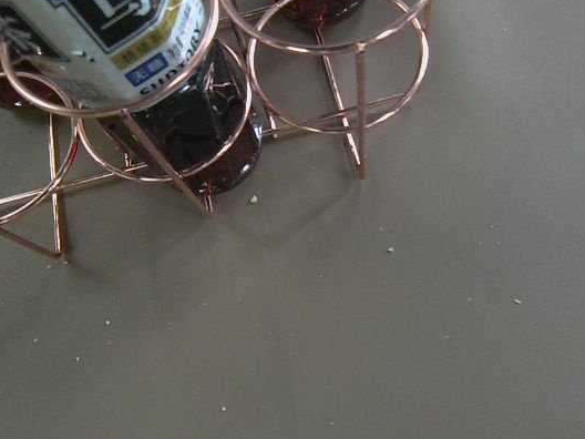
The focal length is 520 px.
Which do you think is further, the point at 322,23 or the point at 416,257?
the point at 322,23

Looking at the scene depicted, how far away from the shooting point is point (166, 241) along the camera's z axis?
0.296 meters

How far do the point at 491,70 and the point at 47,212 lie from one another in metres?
0.277

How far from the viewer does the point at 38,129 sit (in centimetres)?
33.3

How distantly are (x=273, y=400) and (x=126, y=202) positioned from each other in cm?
14.2

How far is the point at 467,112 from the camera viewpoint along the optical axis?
299 millimetres

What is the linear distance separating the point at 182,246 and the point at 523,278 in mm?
185

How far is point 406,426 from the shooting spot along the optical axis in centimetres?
24.7

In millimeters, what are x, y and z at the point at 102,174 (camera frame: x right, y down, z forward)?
(-112, -26, 311)

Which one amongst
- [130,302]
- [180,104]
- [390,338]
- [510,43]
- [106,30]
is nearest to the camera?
[106,30]

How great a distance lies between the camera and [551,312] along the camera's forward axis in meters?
0.255

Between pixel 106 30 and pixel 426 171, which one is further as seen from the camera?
pixel 426 171

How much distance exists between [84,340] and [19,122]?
15.1cm

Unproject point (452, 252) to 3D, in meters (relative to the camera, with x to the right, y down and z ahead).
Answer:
(0.086, 0.018, 0.272)

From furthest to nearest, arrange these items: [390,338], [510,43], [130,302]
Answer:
1. [510,43]
2. [130,302]
3. [390,338]

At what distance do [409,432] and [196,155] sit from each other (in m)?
0.168

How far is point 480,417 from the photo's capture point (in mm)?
243

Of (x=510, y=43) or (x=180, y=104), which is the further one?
(x=510, y=43)

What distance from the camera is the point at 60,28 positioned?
0.156m

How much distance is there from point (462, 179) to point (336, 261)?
0.085 meters

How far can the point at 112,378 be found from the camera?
10.75 inches

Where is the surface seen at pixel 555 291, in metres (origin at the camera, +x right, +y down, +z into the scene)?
(0.135, 0.037, 0.258)

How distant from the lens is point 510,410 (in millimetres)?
242
